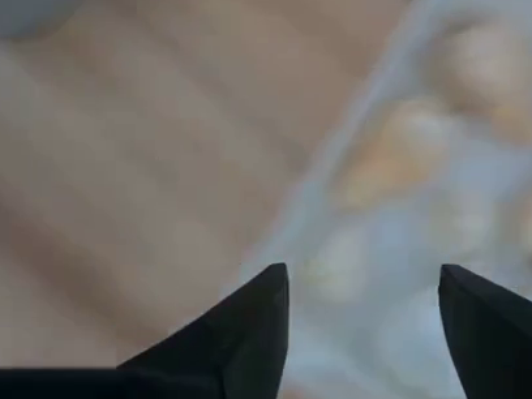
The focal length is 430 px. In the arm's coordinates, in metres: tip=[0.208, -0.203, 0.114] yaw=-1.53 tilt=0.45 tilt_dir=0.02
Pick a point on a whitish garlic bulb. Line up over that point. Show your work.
Whitish garlic bulb: at (400, 153)
Spot straight below the gripper: (347, 266)
Error right in the picture ≈ 0.031 m
Error up in the picture ≈ 0.063 m
Picture right, in the arm's axes = (cos(yaw), sin(yaw)) = (cos(-1.53), sin(-1.53)) = (0.041, -0.999)
Picture up, in the arm's axes = (-sin(yaw), cos(yaw)) = (0.999, 0.041)
Move = error right * picture right + error up * picture up = 0.031 * (0.041, -0.999) + 0.063 * (0.999, 0.041) = (0.064, -0.028) m
Goal = tip + move = (0.208, -0.203) + (0.064, -0.028) = (0.272, -0.231) m
Length of the move = sqrt(0.064^2 + (-0.028)^2) = 0.070 m
Already lined up (within 0.02 m)? 0.070 >= 0.02, so no
